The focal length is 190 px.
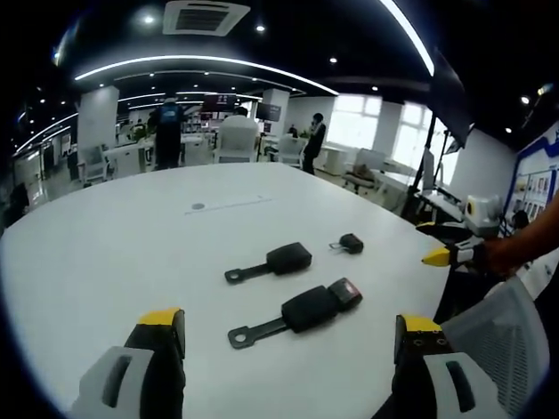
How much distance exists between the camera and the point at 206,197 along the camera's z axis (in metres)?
0.59

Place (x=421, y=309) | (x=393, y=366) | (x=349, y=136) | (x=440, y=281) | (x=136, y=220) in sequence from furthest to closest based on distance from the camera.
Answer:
(x=349, y=136) > (x=136, y=220) > (x=440, y=281) > (x=421, y=309) > (x=393, y=366)

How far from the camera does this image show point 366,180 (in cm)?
265.5

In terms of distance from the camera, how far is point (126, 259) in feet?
0.90

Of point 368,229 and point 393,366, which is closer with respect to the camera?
point 393,366

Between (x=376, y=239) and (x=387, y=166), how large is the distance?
3.77m

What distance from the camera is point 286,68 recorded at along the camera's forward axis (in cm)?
396.7

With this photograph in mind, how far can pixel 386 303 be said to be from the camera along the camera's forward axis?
0.26 meters

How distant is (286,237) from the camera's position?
424 mm

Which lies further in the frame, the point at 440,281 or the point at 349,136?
the point at 349,136

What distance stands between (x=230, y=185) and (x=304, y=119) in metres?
6.08

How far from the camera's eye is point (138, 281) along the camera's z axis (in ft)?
0.78

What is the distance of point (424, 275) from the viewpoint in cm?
33.6

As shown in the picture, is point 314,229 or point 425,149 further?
point 425,149

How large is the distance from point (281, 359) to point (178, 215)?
0.43 meters

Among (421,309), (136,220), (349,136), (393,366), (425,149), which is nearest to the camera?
(393,366)

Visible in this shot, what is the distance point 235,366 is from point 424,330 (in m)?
0.20

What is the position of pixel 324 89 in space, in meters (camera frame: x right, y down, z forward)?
(1.259, -3.563, 4.609)

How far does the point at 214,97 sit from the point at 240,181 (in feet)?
11.00

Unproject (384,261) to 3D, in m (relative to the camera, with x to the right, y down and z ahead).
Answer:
(0.246, 0.118, 0.377)

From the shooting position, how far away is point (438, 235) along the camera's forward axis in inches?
10.76

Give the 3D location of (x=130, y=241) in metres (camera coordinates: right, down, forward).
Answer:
(-0.339, 0.062, 0.324)

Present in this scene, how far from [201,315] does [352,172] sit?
302.6cm
